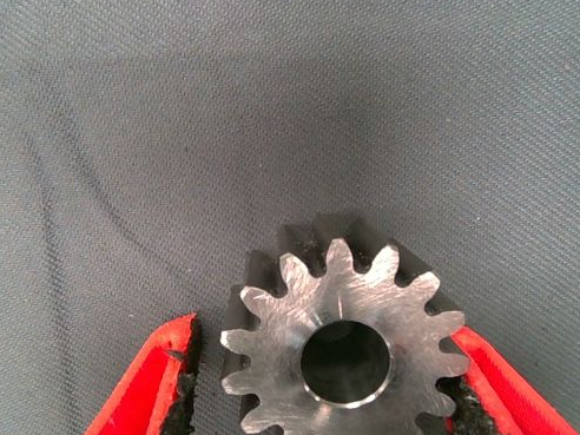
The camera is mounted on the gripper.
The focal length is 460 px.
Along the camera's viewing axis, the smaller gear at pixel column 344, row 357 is 8.6 cm out.
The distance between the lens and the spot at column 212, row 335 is 10.1 cm.
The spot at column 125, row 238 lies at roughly 9.6 cm from the camera.
